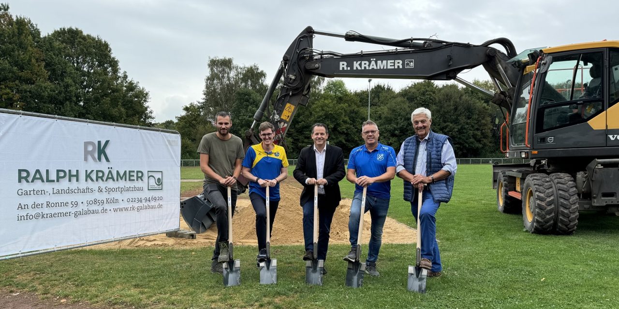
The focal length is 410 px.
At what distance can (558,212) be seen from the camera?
23.5ft

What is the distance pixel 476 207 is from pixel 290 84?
689 centimetres

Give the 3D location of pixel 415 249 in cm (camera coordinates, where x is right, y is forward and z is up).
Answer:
(171, 665, -154)

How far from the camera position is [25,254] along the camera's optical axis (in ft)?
16.1

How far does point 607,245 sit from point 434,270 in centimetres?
379

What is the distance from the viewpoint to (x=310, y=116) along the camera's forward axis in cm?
5538

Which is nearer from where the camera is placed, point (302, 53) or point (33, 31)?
point (302, 53)

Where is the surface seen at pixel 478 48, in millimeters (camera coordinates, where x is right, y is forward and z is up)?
(3659, 8930, 2308)

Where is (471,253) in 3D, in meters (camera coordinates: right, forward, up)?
(2.45, 6.25, -1.50)

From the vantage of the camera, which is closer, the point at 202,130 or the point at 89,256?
the point at 89,256

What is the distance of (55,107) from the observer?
3472 centimetres

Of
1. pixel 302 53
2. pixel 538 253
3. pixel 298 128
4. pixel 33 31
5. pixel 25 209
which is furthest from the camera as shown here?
pixel 298 128

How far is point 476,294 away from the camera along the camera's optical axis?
4254mm

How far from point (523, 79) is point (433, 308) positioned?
6.32m

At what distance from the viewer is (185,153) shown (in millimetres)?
48156

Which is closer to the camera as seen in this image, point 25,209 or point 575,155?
point 25,209

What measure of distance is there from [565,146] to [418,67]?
322 centimetres

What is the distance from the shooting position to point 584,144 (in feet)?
23.7

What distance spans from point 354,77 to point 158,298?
6.30 metres

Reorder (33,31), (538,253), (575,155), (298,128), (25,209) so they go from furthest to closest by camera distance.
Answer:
1. (298,128)
2. (33,31)
3. (575,155)
4. (538,253)
5. (25,209)

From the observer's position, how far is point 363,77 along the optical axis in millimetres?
8992

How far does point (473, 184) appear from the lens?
2070 cm

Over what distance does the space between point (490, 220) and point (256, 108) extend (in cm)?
4316
